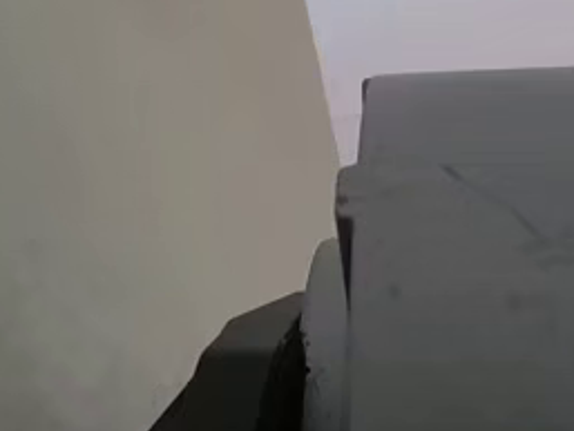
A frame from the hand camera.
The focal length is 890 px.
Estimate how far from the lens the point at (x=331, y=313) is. 8.2 centimeters or so.
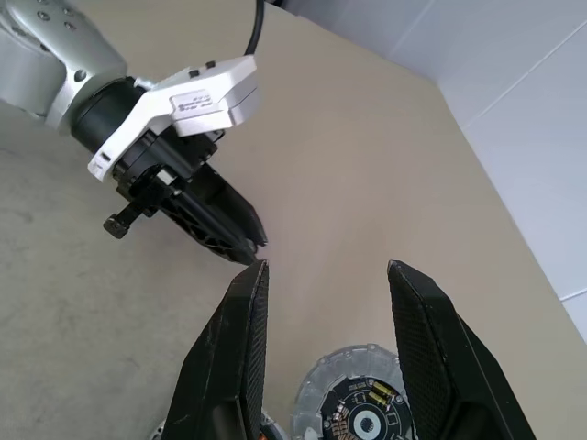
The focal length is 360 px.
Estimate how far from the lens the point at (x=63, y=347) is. 20.6 centimeters or so.
